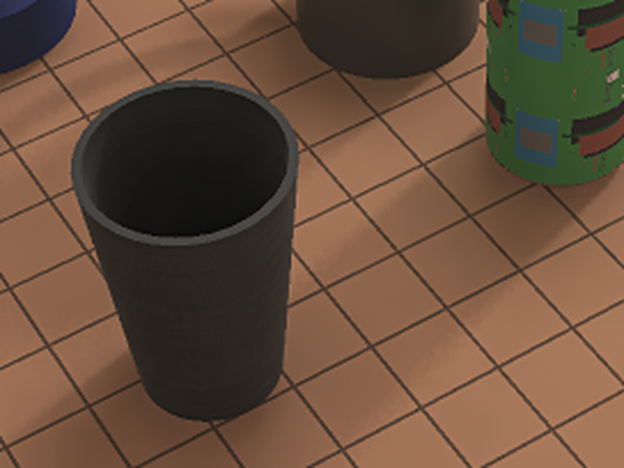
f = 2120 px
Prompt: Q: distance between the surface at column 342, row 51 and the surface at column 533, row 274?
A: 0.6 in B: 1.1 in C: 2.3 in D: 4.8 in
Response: D

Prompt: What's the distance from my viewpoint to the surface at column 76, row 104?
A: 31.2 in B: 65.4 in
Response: A

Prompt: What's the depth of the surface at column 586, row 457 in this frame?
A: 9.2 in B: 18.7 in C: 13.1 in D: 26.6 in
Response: D

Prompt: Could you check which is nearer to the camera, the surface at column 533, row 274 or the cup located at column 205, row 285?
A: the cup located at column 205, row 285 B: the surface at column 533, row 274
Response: A

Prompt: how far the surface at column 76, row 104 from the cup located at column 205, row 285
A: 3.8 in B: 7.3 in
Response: B

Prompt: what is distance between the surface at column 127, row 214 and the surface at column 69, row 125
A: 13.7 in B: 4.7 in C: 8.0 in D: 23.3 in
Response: B

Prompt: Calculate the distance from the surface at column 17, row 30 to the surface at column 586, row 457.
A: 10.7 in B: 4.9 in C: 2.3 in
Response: A

